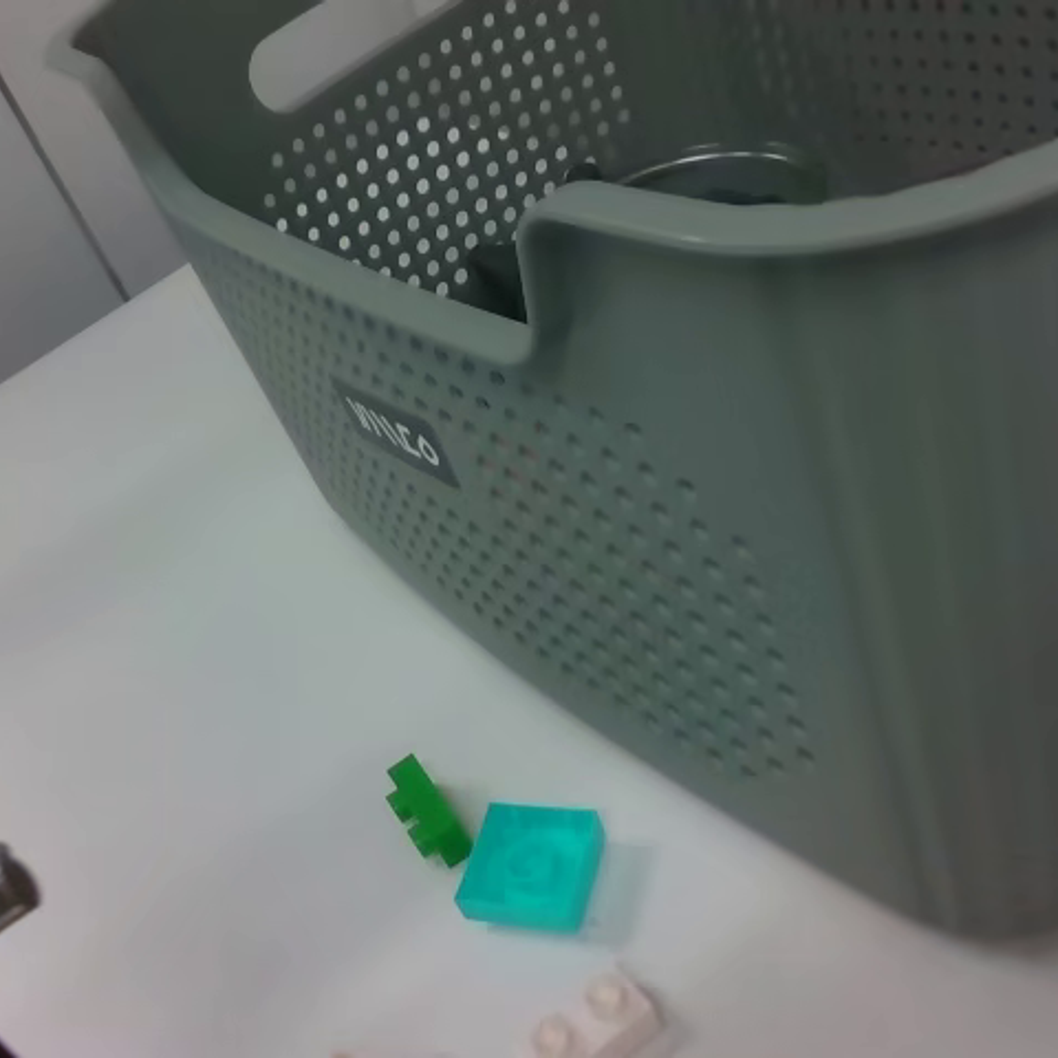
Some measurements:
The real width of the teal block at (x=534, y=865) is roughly 33 mm.
